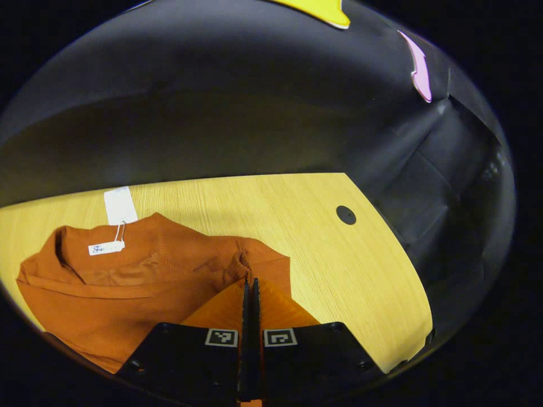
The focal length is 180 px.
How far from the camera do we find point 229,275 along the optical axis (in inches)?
7.78

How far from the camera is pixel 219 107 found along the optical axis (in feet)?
0.635

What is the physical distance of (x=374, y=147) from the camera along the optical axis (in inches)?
14.93

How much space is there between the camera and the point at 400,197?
0.506m

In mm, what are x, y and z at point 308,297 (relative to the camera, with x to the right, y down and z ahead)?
(55, 147, 218)

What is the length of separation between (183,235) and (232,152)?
0.164 meters

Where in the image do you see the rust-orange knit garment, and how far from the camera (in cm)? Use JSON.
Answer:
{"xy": [121, 282], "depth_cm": 14.2}

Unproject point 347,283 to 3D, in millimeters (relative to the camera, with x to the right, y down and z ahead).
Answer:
(124, 143, 246)

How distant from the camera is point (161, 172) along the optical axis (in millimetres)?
242

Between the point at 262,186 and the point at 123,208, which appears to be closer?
the point at 123,208

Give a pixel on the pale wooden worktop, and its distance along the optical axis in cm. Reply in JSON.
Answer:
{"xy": [302, 237], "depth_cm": 28.4}

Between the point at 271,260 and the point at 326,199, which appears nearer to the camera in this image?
the point at 271,260

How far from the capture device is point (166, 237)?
20.8cm

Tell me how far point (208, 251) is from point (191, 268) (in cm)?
3.4

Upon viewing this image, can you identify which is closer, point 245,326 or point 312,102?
point 245,326

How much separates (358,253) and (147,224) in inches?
13.94

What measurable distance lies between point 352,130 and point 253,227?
0.936 ft

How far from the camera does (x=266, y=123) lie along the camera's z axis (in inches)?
9.76

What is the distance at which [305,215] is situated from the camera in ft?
1.032
